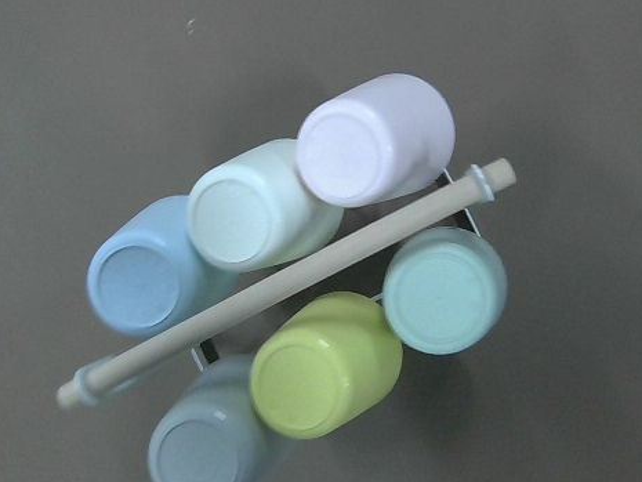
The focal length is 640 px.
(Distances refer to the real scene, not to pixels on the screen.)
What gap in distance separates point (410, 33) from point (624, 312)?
261 millimetres

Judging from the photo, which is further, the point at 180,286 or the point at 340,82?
the point at 340,82

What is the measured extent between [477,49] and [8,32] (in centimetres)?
36.5

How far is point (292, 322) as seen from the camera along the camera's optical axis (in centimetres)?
34.1

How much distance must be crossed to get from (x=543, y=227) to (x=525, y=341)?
3.38 inches

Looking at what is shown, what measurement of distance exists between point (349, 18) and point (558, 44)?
0.516ft

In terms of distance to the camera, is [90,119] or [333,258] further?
[90,119]

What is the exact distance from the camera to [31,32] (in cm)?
51.0

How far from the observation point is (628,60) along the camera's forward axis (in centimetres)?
46.1

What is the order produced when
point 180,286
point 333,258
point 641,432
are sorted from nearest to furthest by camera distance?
point 333,258 < point 180,286 < point 641,432

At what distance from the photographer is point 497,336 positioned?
1.551 feet

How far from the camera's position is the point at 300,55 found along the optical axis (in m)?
0.487

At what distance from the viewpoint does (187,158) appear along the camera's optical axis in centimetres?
49.6

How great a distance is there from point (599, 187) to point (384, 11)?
0.207 m

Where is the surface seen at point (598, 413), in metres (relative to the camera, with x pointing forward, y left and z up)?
(0.464, -0.203, -0.126)

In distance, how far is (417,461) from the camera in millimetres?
480

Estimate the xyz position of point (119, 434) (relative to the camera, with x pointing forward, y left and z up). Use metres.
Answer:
(0.504, 0.154, -0.148)

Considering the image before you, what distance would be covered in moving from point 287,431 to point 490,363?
20.7 cm

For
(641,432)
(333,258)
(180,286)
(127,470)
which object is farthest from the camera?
(127,470)

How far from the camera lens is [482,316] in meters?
0.316

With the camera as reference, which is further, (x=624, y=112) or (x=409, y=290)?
(x=624, y=112)

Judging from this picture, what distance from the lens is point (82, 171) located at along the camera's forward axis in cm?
50.6

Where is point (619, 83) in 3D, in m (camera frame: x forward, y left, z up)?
(0.462, -0.220, 0.116)
